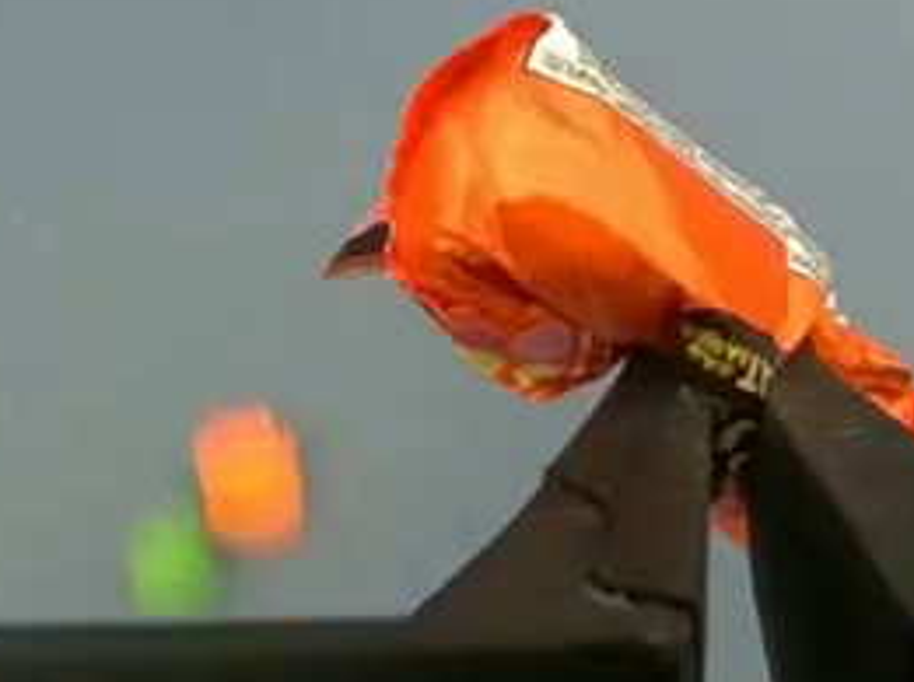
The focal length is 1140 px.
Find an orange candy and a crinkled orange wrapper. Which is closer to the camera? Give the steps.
Orange candy: at (243, 445), depth ≈ 18.4 cm
Crinkled orange wrapper: at (576, 239), depth ≈ 9.5 cm
Compare the depths: 9.5 < 18.4
Closer to the camera: crinkled orange wrapper
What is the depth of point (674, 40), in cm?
21.7
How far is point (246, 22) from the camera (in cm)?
21.2
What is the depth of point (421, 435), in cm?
18.9
